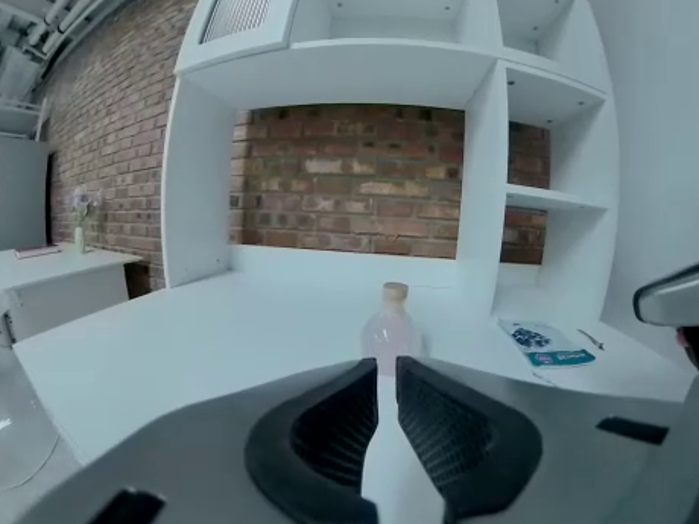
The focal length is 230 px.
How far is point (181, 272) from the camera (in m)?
0.466
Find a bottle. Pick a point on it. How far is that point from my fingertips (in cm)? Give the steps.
Where the fingertips would meet: pixel (394, 356), depth ≈ 11.0 cm
Bottle: pixel (392, 336), depth ≈ 25.7 cm
Forward = object depth - fingertip depth = 25.7 - 11.0 = 14.7 cm
Right of the fingertips ≈ 0.9 cm
Down from the fingertips ≈ 4.5 cm
Total distance = √(forward² + right² + down²) = √(14.7² + 0.9² + 4.5²) = 15.4 cm
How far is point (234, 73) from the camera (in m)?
0.397
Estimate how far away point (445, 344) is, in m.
0.318
